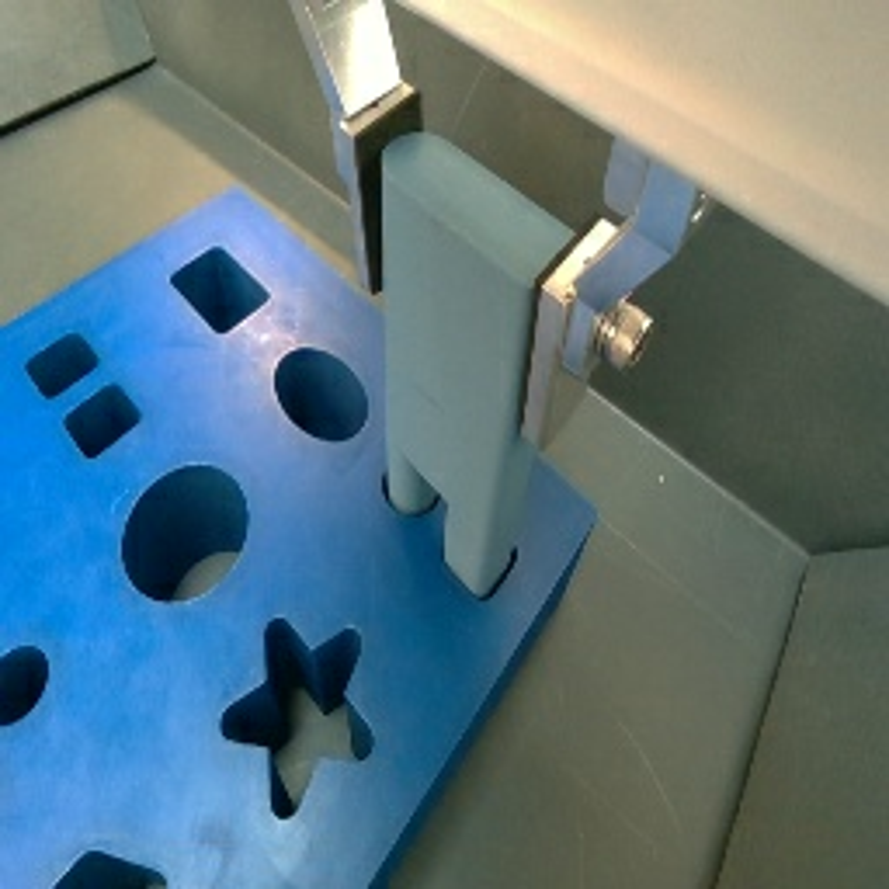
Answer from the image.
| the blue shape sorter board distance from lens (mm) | 174 |
